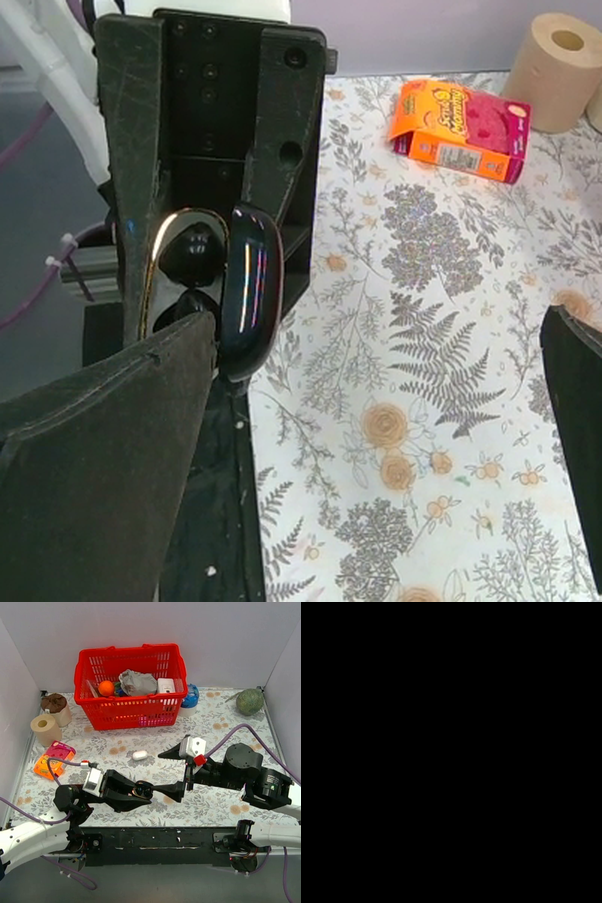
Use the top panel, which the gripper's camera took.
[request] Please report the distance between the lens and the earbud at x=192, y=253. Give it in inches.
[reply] 7
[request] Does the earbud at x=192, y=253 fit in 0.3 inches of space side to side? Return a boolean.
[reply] False
